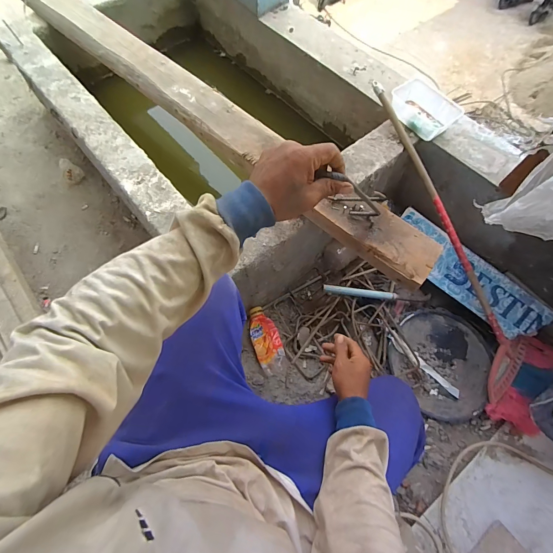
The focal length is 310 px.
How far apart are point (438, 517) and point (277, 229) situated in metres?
0.77

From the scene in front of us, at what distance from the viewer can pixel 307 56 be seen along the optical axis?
37.85 inches

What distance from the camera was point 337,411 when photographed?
1.756 feet

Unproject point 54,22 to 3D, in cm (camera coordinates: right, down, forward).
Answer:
(-69.0, -78.9, 97.4)

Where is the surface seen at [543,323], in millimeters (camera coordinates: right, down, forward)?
(717, 126, 841)

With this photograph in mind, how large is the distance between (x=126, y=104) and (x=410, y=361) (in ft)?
4.70

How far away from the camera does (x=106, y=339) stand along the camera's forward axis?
1.002 ft

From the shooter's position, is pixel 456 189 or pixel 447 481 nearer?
pixel 447 481

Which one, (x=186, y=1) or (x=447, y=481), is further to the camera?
(x=186, y=1)

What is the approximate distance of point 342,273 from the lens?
99.3 centimetres

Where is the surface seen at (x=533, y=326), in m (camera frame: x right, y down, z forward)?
(0.692, 0.134, 0.845)

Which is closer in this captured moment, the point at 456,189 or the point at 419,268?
the point at 419,268

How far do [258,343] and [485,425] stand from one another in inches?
24.79

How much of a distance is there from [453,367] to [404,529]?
40.9 cm

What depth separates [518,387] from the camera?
2.884 feet

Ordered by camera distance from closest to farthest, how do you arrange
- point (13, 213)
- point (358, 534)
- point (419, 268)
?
1. point (358, 534)
2. point (419, 268)
3. point (13, 213)

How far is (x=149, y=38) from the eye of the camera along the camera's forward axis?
4.019 ft

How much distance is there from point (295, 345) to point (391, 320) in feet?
0.93

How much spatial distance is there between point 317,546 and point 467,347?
2.244 feet

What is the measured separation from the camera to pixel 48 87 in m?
0.89

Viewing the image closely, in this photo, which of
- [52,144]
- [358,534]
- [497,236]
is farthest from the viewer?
[52,144]

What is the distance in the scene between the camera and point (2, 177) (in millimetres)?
1118

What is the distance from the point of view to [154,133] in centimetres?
140.0
